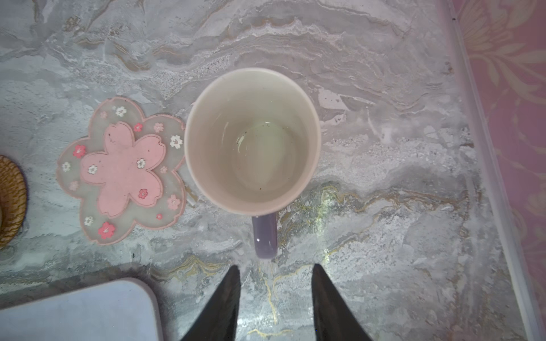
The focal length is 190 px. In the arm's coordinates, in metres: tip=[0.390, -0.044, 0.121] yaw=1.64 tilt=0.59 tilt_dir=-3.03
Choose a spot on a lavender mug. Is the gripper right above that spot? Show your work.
Lavender mug: pixel (252, 139)
Going straight down, the gripper lands at: (275, 253)
Offset right in the image: about -0.029 m
Offset up in the image: about 0.094 m
Image right, in the arm's axes = (cos(yaw), sin(yaw)) = (cos(1.64), sin(1.64)) = (-0.069, 0.998)
Image up, in the arm's axes = (-sin(yaw), cos(yaw)) = (-0.998, -0.069)
Move = offset right * image right + offset up * image up = -0.029 * (-0.069, 0.998) + 0.094 * (-0.998, -0.069) = (-0.092, -0.035) m
Goal = tip + move = (0.390, -0.044) + (-0.092, -0.035) = (0.298, -0.079) m
Length of the move = sqrt((-0.092)^2 + (-0.035)^2) = 0.098 m
Lined up (within 0.02 m)? 0.098 >= 0.02, so no
